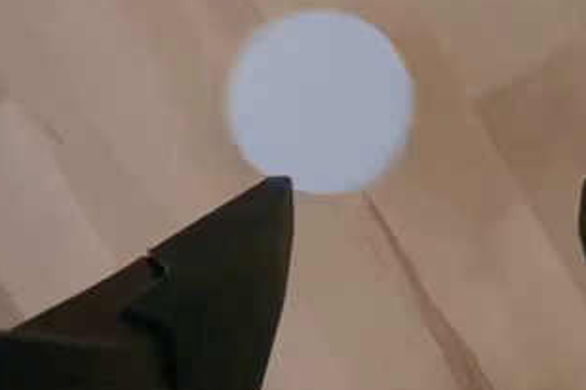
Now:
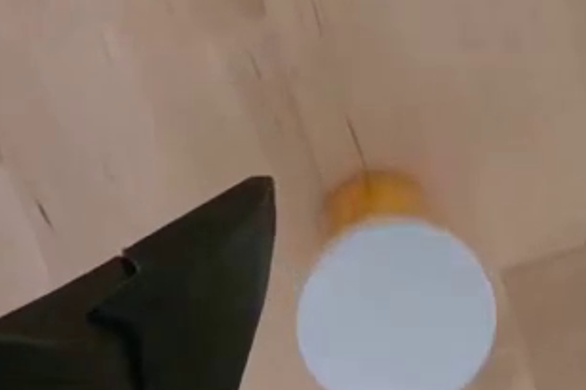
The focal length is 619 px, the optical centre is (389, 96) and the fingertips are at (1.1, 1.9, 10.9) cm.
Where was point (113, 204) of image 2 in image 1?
[115, 122]
